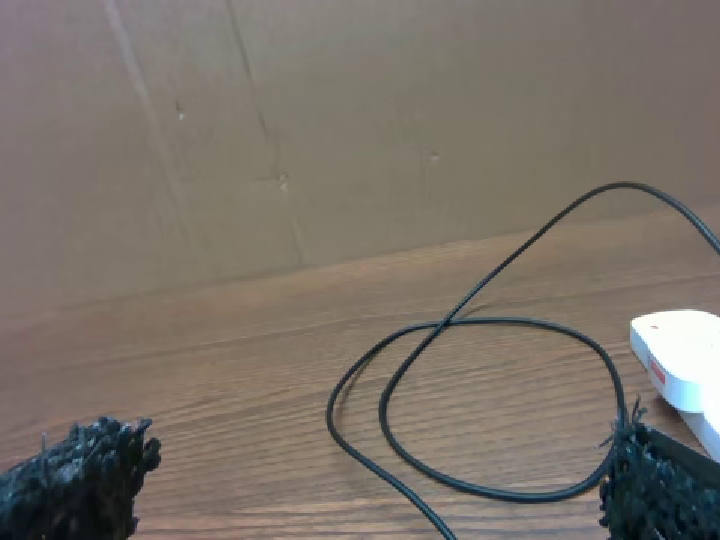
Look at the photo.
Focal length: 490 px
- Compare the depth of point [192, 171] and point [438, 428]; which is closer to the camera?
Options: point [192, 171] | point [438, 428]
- point [438, 428]
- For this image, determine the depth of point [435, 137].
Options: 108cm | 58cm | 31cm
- 58cm
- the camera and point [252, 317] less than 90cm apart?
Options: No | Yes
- Yes
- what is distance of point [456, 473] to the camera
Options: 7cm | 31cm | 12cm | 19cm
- 31cm
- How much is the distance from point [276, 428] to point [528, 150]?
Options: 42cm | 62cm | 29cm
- 42cm
